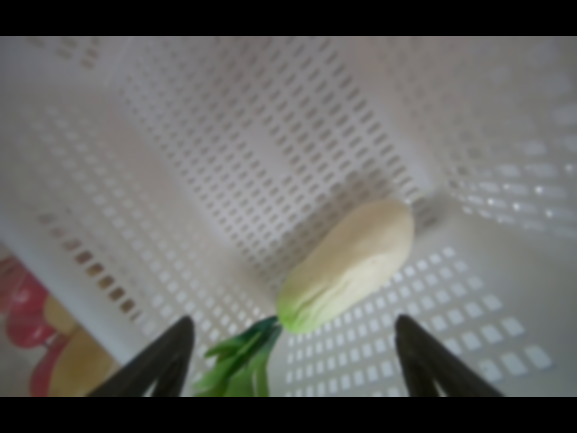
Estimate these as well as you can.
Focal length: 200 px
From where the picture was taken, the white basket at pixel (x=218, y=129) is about 18.0 cm away.
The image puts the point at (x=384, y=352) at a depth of 13.7 cm.
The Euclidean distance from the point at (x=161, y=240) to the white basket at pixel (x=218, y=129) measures 10.4 cm.
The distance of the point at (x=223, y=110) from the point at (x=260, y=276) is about 15.5 cm.
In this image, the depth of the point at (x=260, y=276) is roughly 21.7 cm.
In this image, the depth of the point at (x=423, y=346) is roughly 7.7 cm.
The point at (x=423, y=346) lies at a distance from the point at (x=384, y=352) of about 7.3 cm.
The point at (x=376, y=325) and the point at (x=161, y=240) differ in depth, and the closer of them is the point at (x=376, y=325).
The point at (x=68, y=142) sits 15.6 cm from the camera.
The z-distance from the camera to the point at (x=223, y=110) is 17.4 cm.
